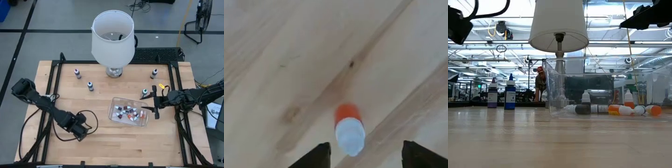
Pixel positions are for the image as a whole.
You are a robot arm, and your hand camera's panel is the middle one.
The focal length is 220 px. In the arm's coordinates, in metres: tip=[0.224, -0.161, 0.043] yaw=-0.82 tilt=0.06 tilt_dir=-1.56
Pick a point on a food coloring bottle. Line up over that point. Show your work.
Food coloring bottle: pixel (348, 131)
Going straight down, the gripper lands at: (356, 114)
Gap right in the picture ≈ -0.006 m
Gap up in the picture ≈ -0.005 m
Picture right, in the arm's axes = (cos(yaw), sin(yaw)) = (cos(-0.82), sin(-0.82)) = (0.682, -0.731)
Picture up, in the arm's axes = (-sin(yaw), cos(yaw)) = (0.731, 0.682)
Move = gap right × picture right + gap up × picture up = -0.006 × (0.682, -0.731) + (-0.005) × (0.731, 0.682) = (-0.008, 0.001) m
New position = tip + move = (0.224, -0.161) + (-0.008, 0.001) = (0.216, -0.160) m
Length of the move = √((-0.008)² + 0.001²) = 0.008 m
Already lined up (within 0.02 m)? 0.008 < 0.02, so yes
